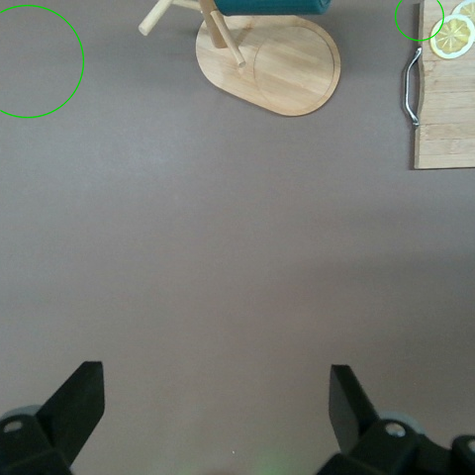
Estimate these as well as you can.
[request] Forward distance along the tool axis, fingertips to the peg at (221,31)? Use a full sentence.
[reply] Looking down the gripper's axis, the fingertips are behind the peg at (221,31) by 296 millimetres.
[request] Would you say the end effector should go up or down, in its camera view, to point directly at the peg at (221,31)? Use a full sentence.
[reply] Pointing the TCP at the peg at (221,31) means moving it in the image up.
